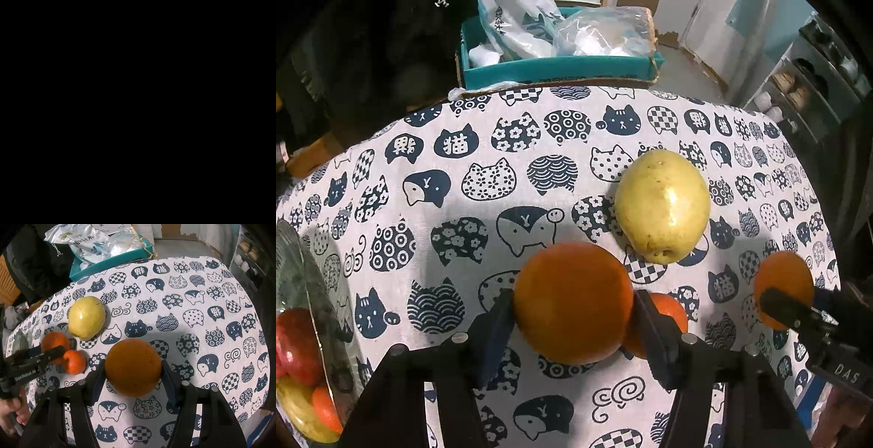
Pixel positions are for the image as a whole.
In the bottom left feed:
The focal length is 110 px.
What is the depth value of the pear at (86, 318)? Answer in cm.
15.7 cm
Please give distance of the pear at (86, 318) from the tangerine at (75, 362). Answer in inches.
2.9 in
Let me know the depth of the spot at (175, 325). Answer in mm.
170 mm
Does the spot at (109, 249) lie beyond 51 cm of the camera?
no
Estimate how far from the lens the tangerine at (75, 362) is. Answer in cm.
14.9 cm
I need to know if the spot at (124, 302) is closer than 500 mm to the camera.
yes
